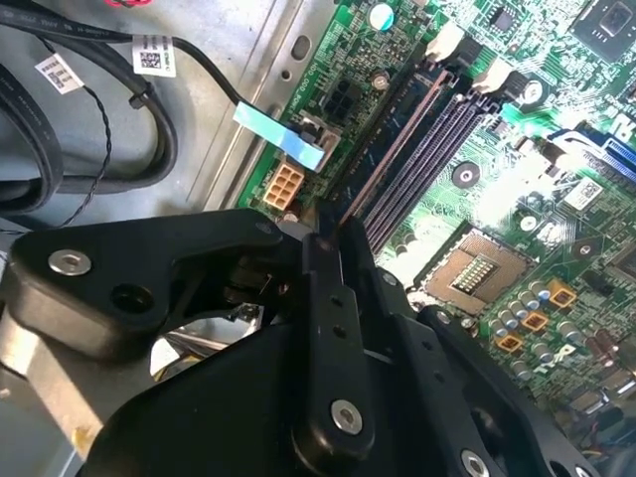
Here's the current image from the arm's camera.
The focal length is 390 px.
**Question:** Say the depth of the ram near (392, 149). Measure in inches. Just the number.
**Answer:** 5.4

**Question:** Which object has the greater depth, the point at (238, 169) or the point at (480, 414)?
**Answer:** point at (238, 169)

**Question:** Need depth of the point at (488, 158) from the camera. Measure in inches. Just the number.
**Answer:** 6.4

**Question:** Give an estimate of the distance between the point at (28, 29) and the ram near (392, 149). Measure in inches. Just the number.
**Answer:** 4.9

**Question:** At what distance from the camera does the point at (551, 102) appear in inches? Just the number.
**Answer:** 6.0

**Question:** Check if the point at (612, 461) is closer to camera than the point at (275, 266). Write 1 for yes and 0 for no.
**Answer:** 0

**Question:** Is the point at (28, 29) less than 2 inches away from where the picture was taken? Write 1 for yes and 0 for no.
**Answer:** 0

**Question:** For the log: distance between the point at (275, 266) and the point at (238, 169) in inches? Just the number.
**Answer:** 3.1

